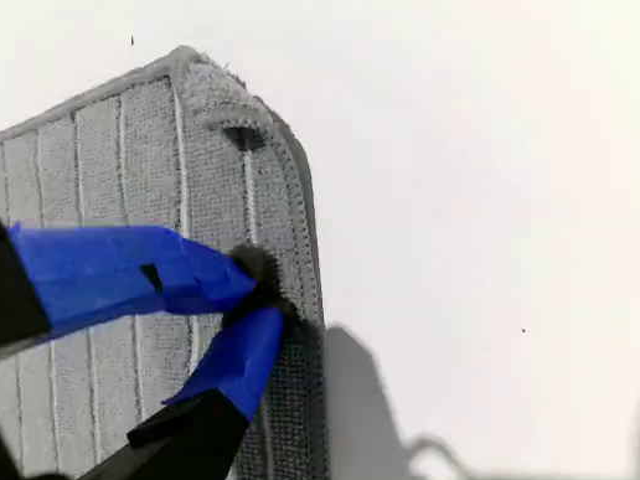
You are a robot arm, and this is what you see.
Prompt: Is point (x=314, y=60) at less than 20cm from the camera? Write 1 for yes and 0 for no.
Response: 1

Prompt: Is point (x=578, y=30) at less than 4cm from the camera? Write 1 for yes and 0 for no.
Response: 0

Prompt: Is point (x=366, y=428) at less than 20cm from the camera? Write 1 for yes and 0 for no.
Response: 1

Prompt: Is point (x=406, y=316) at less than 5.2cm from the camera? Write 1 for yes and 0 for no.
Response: 0

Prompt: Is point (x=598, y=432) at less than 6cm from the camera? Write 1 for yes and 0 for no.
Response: 0

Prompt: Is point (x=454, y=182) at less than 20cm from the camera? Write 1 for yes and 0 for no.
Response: 1

